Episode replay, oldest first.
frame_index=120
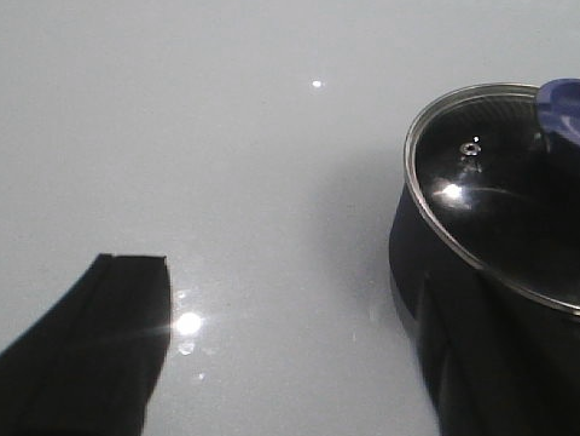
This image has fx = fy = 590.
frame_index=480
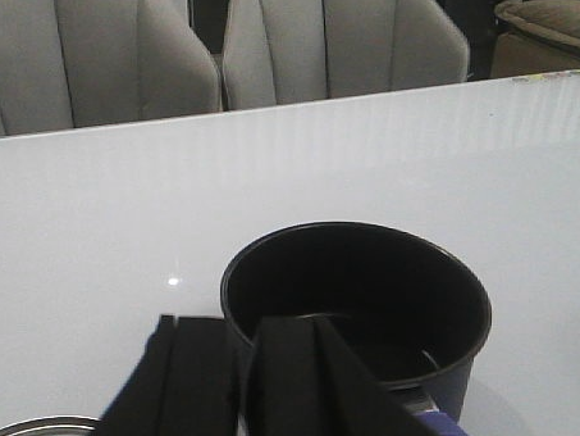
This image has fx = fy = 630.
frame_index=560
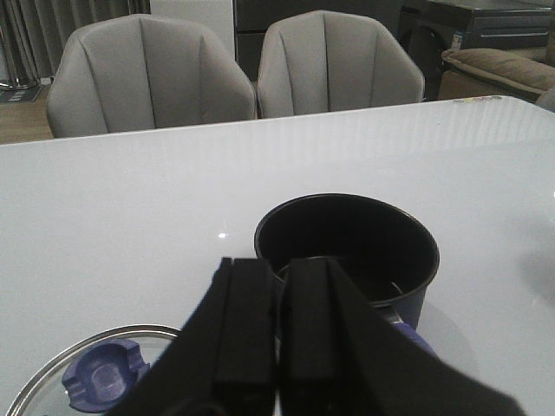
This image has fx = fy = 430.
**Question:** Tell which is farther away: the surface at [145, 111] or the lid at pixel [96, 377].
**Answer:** The surface at [145, 111].

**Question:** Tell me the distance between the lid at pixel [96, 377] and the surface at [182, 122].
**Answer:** 0.847 meters.

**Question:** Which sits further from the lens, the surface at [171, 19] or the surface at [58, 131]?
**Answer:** The surface at [171, 19].

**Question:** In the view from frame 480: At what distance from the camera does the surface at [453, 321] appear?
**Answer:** 0.448 meters.

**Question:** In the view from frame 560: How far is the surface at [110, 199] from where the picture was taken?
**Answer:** 0.646 meters.

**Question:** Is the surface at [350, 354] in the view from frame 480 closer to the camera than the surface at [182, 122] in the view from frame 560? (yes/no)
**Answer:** Yes.

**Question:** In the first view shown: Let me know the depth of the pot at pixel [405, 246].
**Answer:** 0.354 meters.

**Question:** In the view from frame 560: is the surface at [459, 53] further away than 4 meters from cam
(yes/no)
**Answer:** No.

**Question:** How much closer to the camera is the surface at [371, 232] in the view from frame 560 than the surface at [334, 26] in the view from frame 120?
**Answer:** 0.123 meters.

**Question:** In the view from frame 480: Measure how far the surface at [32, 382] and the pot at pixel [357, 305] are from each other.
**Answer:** 0.257 meters.

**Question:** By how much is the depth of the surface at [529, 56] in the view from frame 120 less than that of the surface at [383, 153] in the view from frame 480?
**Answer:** 0.239 meters.

